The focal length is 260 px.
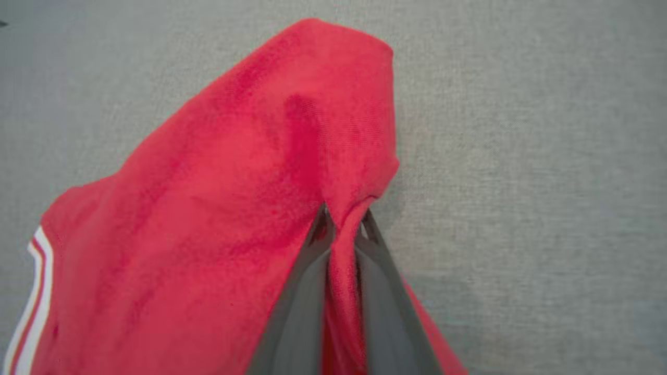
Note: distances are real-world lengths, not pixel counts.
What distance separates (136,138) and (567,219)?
260mm

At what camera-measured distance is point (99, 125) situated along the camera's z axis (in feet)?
0.610

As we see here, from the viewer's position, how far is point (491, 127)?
0.458ft

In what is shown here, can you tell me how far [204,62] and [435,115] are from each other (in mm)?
169

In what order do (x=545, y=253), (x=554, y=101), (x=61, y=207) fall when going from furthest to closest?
(x=61, y=207), (x=554, y=101), (x=545, y=253)

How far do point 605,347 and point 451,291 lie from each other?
0.068 meters

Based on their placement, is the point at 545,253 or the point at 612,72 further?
the point at 612,72

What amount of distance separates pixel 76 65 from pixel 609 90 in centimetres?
40.4

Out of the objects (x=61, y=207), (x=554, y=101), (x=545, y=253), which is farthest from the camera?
(x=61, y=207)

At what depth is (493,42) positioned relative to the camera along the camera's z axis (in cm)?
15.8

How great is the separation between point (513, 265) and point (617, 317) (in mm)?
48

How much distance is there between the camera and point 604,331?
10.5 centimetres

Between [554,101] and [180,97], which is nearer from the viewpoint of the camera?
[554,101]

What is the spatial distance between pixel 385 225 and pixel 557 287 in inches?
3.19

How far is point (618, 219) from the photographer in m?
0.117

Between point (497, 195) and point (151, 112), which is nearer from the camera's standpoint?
point (497, 195)

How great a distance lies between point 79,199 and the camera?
164mm

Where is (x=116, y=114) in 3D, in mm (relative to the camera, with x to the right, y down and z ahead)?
(-163, -56, 186)

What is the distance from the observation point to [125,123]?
181mm

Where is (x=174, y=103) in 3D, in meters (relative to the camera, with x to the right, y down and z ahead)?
(-0.112, -0.060, 0.179)

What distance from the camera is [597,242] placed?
115 mm

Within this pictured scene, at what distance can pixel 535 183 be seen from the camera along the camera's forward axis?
5.00 inches

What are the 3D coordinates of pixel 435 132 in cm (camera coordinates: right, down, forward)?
(5.7, -3.1, 14.3)
